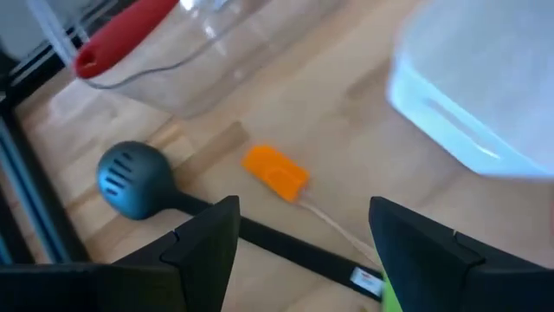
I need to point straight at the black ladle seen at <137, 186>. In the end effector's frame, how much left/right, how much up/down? Left: 5.5 inches and down: 2.1 inches
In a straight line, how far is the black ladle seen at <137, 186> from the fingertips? Around 7.8 inches
